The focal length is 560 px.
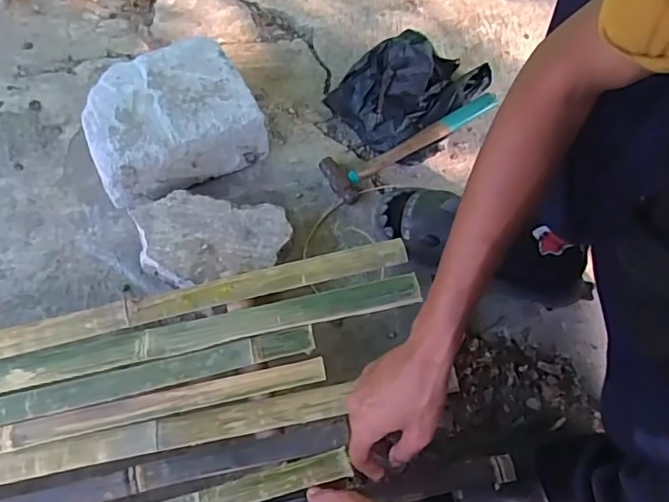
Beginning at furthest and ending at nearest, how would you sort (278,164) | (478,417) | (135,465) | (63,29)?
(63,29) → (278,164) → (478,417) → (135,465)

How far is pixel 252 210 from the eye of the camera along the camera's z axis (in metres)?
0.730

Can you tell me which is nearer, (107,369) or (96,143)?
(107,369)

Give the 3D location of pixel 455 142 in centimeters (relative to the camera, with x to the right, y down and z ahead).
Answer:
(19.5, -17.4, 89.5)

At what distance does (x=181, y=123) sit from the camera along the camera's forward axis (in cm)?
74.4

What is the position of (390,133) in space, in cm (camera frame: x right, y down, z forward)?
(8.5, -17.7, 84.3)

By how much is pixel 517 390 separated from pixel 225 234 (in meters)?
0.427

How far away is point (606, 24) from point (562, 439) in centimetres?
51.0

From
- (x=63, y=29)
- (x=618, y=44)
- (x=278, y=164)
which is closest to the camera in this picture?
(x=618, y=44)

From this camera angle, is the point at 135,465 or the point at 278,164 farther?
the point at 278,164

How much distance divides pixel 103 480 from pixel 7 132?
1.872 ft

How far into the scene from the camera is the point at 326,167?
82.0 cm

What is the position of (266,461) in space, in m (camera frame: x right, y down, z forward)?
(-0.071, 0.220, 0.585)

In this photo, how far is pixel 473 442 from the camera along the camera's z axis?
0.694 meters

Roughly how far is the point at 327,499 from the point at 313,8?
2.643ft

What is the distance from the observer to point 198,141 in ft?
2.433

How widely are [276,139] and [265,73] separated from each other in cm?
13.6

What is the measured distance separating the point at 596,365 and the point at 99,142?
724mm

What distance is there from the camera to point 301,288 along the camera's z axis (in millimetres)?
656

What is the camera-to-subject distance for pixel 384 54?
0.829 metres

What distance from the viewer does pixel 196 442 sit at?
0.587 meters

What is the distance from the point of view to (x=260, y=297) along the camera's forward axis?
649 millimetres

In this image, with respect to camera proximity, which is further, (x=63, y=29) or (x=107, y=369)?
(x=63, y=29)
